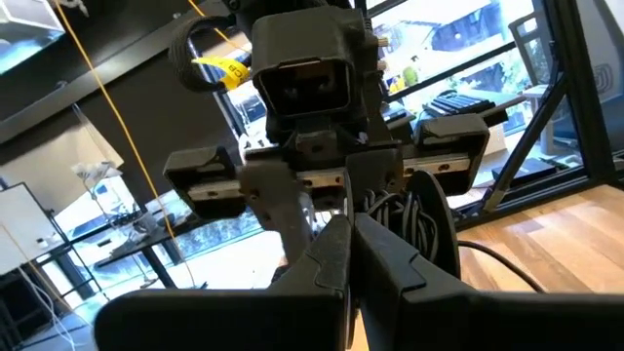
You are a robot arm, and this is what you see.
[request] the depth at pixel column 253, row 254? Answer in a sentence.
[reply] The camera is separated from pixel column 253, row 254 by 349.6 centimeters.
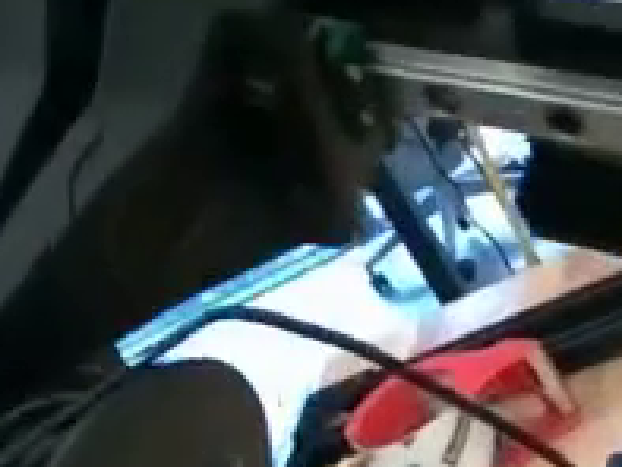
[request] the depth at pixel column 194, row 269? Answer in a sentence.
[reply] The camera is separated from pixel column 194, row 269 by 17.6 centimeters.
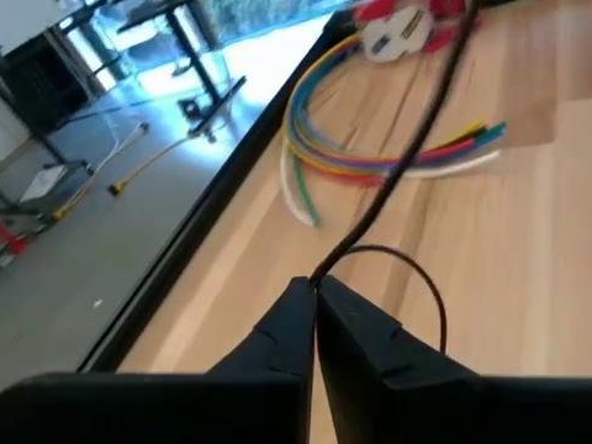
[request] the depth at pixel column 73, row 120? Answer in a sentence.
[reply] The camera is separated from pixel column 73, row 120 by 417.4 centimeters.
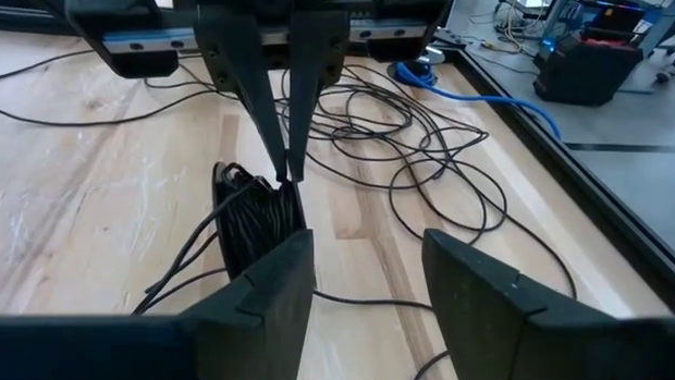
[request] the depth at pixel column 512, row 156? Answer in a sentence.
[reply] The camera is separated from pixel column 512, row 156 by 35.6 centimeters.
